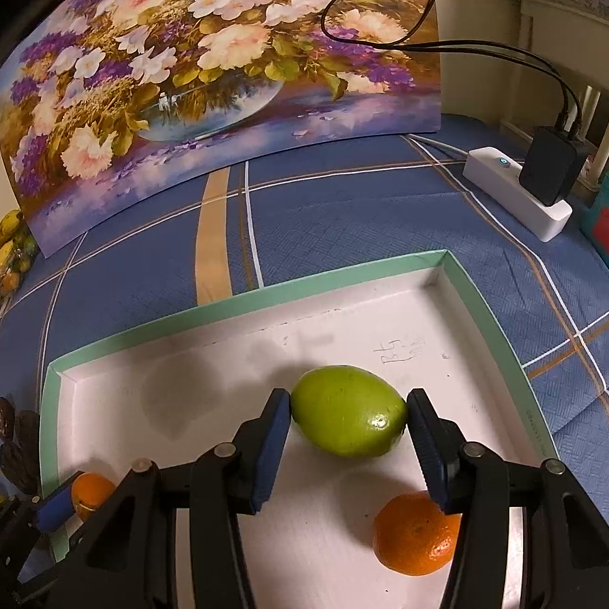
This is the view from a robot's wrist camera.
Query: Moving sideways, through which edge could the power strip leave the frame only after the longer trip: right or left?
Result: Left.
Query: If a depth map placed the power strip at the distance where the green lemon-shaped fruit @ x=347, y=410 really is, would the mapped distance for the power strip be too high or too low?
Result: Too low.
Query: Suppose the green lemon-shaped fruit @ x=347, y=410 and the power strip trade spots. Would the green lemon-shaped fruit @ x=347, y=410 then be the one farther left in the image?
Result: No.
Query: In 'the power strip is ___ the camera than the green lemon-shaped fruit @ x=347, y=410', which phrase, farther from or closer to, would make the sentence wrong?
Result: Closer to.
